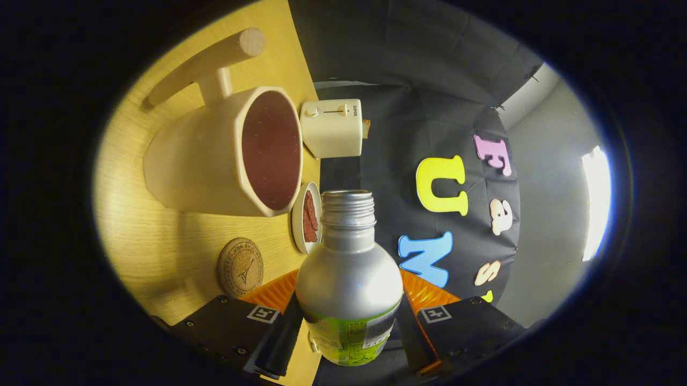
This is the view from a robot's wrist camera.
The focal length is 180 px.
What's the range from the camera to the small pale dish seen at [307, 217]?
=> 35.9 centimetres.
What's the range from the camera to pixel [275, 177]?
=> 10.3 centimetres.
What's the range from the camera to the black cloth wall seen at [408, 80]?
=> 67.7 centimetres.
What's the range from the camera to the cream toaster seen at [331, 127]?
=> 35.8 centimetres.
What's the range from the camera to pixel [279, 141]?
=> 10.3 centimetres.
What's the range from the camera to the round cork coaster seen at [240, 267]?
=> 14.1 centimetres.
